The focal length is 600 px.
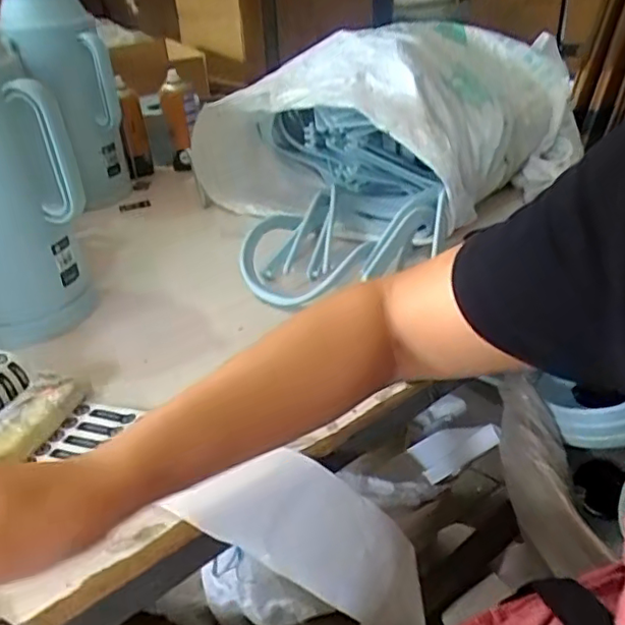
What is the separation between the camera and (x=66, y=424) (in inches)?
23.24

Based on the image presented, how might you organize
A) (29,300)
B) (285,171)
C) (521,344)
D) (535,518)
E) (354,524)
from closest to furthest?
1. (521,344)
2. (354,524)
3. (535,518)
4. (29,300)
5. (285,171)

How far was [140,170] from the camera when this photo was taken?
113.1 cm

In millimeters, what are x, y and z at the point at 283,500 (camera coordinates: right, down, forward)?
(-25, 159, 508)

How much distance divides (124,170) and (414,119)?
565 mm

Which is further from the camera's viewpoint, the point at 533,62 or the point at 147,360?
the point at 533,62

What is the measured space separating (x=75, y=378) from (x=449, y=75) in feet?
2.04

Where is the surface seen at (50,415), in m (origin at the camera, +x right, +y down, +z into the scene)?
(-0.249, 0.098, 0.572)

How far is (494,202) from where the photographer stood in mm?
945

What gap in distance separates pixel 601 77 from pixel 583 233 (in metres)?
1.52

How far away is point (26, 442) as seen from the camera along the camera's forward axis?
21.70 inches

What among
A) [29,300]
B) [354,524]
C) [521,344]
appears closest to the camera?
[521,344]

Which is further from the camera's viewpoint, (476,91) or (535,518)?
(476,91)

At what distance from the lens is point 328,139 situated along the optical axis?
3.015 feet

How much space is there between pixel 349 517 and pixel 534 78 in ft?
2.35

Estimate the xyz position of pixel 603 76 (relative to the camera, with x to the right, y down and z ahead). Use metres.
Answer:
(0.746, -0.605, 1.544)

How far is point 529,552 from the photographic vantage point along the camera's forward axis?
843 mm

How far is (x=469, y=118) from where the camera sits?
80.6cm

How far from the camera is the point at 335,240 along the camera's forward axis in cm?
86.4

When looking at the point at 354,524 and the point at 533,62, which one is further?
the point at 533,62

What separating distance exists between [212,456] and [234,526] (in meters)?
0.17

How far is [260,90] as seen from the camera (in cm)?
89.4
